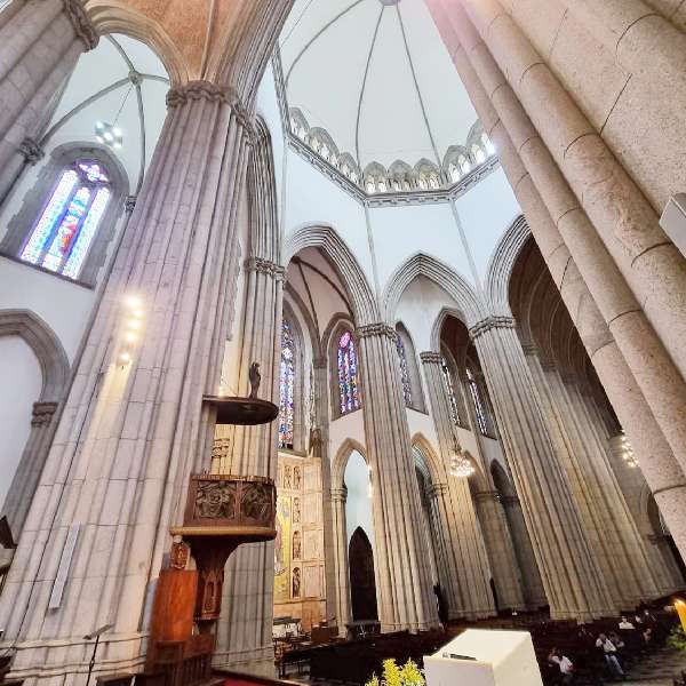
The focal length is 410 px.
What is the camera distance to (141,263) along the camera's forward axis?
5578mm

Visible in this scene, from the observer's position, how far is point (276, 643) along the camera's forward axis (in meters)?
11.6

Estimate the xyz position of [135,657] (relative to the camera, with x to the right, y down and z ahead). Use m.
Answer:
(-1.77, 2.69, 3.50)

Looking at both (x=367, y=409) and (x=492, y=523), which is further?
(x=492, y=523)

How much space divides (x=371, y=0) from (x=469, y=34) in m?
19.5

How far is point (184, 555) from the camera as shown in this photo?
3.90m

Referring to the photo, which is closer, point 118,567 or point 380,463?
point 118,567

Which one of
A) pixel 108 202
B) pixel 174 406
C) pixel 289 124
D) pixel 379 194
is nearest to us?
pixel 174 406

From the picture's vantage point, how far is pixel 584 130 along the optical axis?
2.13 metres

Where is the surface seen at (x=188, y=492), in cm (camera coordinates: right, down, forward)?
(-169, 163, 447)

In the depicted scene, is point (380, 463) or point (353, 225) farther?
point (353, 225)

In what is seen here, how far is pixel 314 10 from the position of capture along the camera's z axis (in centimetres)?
1672

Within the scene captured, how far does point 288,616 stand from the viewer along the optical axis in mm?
13148

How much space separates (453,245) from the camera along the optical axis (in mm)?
16797

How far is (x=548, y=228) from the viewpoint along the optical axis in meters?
2.58

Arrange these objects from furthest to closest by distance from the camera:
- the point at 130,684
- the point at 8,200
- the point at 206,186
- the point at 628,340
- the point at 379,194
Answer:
the point at 379,194, the point at 8,200, the point at 206,186, the point at 130,684, the point at 628,340

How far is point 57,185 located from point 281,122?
23.6 ft

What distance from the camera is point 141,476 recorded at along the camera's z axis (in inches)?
167

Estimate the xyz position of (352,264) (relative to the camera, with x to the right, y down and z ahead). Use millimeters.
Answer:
(368, -2967, 15523)

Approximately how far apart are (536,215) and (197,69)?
28.4ft

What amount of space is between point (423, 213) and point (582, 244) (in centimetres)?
1649

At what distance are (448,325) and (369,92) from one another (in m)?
11.8

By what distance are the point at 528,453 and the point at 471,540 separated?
431 centimetres
